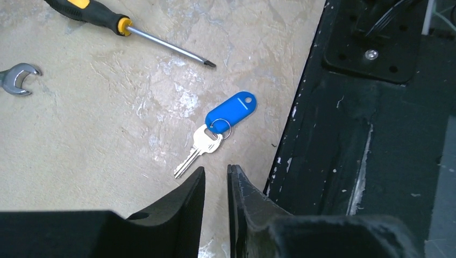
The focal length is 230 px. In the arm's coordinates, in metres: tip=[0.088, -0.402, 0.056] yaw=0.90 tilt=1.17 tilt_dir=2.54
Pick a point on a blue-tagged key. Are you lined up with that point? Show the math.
Blue-tagged key: pixel (233, 110)
Where the gripper would land, going straight down: (228, 176)
Gap right in the picture: about 0.004 m
Gap up in the picture: about 0.056 m
Picture right, in the arm's axes = (cos(yaw), sin(yaw)) = (cos(0.90), sin(0.90)) = (0.622, 0.783)
Picture up, in the arm's axes = (-sin(yaw), cos(yaw)) = (-0.783, 0.622)
Move = gap right * picture right + gap up * picture up = 0.004 * (0.622, 0.783) + 0.056 * (-0.783, 0.622) = (-0.041, 0.038) m
Target = tip + move = (0.088, -0.402) + (-0.041, 0.038) = (0.047, -0.364) m
Length of the move = sqrt((-0.041)^2 + 0.038^2) = 0.056 m
Lined up (within 0.02 m)? 0.056 >= 0.02, so no
